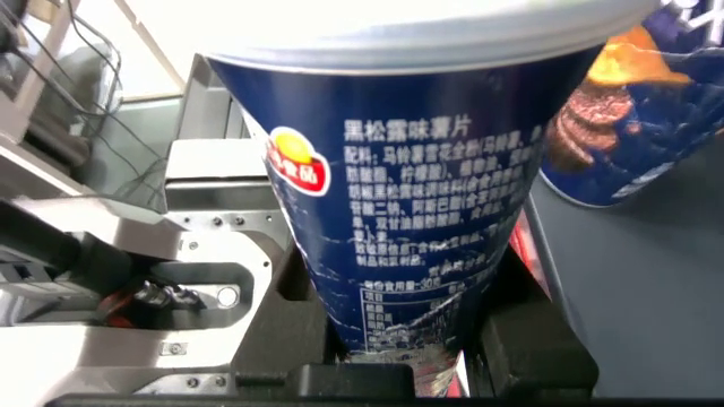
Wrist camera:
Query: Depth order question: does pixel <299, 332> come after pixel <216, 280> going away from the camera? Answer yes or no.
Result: no
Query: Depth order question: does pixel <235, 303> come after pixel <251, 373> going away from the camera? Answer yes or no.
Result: yes
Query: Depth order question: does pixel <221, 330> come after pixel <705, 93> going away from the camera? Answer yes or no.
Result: yes
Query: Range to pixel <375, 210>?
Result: about 0.053 m
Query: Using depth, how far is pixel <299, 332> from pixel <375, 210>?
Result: about 0.039 m
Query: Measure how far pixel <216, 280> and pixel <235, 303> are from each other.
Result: about 0.034 m
